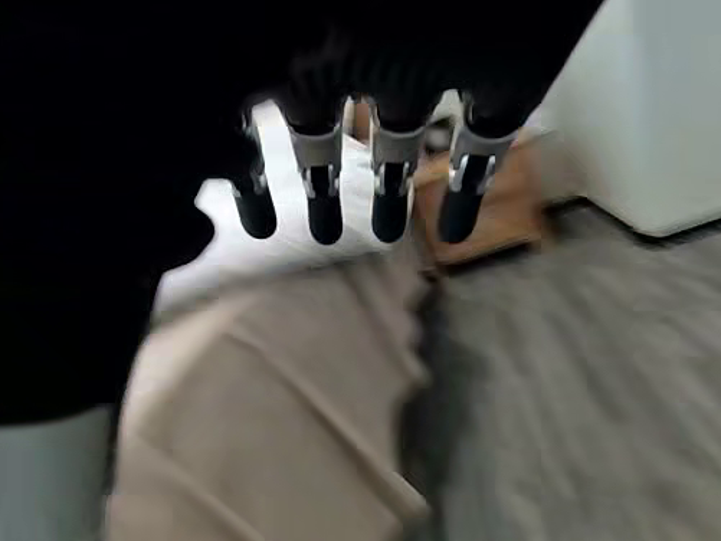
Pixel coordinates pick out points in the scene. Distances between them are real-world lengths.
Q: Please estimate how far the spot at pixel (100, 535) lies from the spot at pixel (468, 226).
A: 15 centimetres
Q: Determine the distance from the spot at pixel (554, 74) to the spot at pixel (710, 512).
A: 75 centimetres
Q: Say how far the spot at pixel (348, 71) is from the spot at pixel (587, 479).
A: 78 centimetres
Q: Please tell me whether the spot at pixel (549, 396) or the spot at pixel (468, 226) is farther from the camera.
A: The spot at pixel (549, 396)
